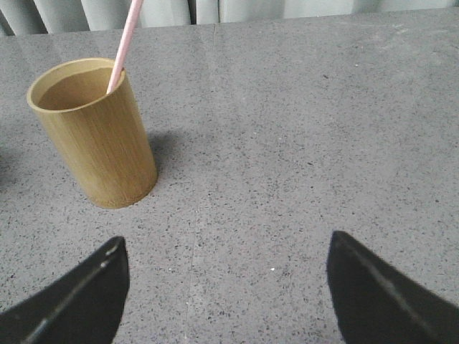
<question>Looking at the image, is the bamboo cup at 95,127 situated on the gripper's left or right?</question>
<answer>Left.</answer>
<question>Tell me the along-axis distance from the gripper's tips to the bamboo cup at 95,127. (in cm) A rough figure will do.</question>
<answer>18 centimetres.</answer>
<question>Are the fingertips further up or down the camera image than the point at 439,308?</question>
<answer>Up.</answer>
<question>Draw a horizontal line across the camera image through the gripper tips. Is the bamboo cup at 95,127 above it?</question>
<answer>Yes.</answer>
